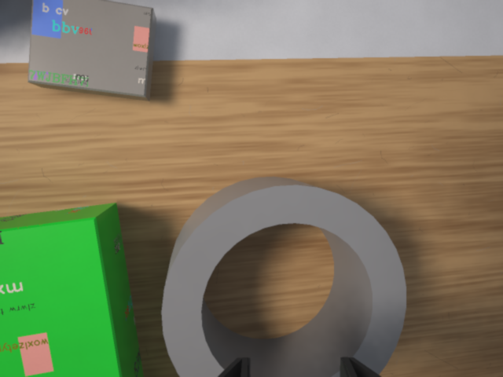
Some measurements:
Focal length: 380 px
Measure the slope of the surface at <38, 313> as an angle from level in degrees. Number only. 0
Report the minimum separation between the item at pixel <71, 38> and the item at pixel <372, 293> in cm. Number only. 5.8
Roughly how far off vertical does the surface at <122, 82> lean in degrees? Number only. 90
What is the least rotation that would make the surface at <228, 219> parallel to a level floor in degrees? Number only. 0
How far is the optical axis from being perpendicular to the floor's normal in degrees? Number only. 80
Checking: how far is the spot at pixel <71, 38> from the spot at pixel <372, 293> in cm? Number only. 17.5
